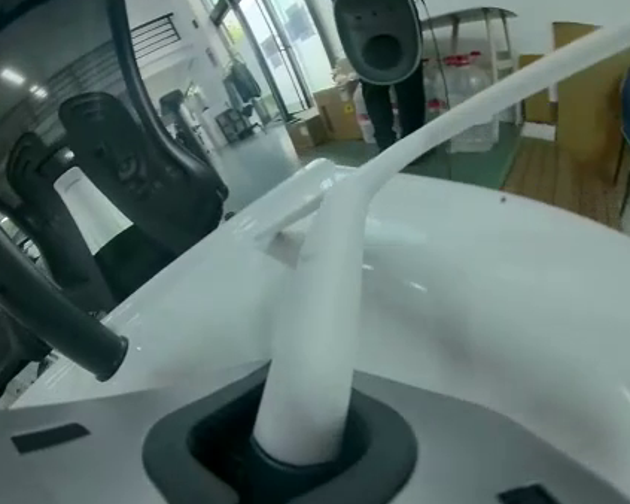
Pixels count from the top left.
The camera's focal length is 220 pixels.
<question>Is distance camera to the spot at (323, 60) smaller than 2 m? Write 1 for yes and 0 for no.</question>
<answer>0</answer>
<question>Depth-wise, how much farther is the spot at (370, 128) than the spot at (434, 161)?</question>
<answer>approximately 0.42 m</answer>
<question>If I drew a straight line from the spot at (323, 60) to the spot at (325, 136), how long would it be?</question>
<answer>approximately 1.50 m</answer>
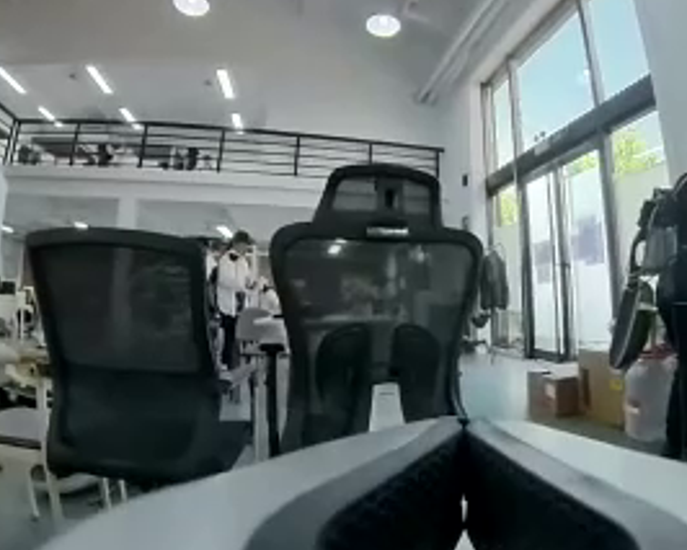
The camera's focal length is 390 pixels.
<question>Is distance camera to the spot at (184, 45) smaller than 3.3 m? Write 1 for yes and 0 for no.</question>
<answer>0</answer>
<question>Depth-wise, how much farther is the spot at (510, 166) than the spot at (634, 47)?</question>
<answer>approximately 2.28 m</answer>
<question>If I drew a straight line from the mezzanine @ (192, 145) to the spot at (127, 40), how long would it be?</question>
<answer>approximately 1.96 m</answer>
